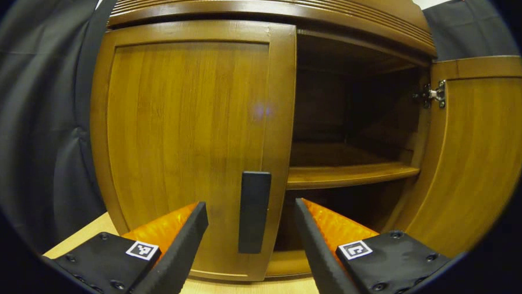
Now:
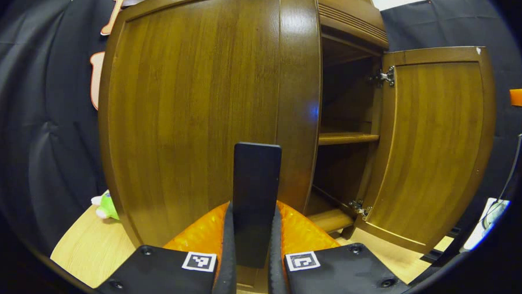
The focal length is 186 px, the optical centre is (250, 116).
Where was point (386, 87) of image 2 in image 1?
[435, 108]
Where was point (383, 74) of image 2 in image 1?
[432, 91]
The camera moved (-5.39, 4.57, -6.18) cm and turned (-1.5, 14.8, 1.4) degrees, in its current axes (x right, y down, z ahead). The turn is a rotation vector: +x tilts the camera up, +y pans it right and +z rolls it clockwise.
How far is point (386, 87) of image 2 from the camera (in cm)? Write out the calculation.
Match in image 1: (435, 108)
Lens distortion: too large to triangulate
Estimated depth ≈ 34.3 cm
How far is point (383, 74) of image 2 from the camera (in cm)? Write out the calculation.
Match in image 1: (432, 91)
Lens distortion: too large to triangulate
Estimated depth ≈ 34.5 cm
